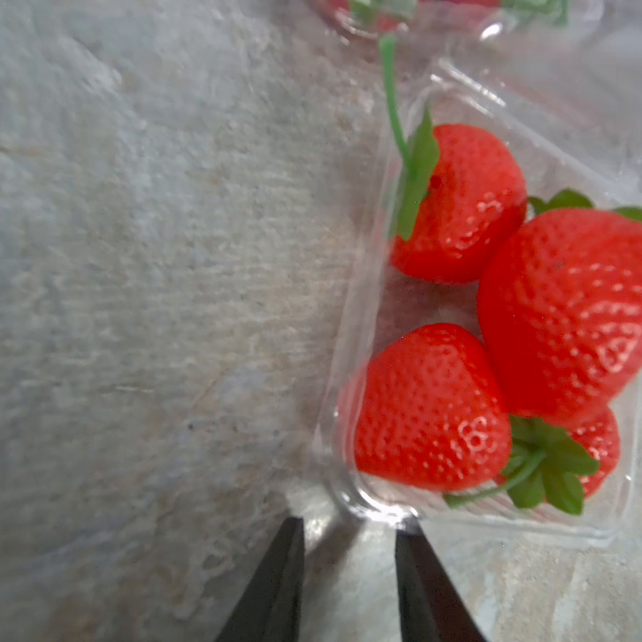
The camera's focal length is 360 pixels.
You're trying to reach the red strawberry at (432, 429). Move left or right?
The red strawberry at (432, 429)? right.

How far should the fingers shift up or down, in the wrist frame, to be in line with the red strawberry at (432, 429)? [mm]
Offset is 30 mm up.

